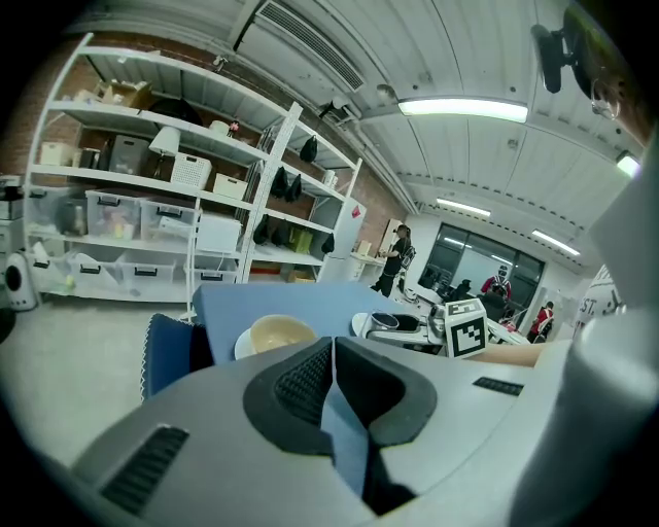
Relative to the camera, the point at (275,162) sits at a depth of 1.10 metres.
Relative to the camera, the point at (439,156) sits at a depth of 2.04 metres.
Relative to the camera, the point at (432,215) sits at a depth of 4.37 metres.
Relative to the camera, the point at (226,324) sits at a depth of 0.27 metres.
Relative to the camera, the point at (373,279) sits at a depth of 3.55 metres.
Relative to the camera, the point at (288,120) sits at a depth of 1.00 metres.
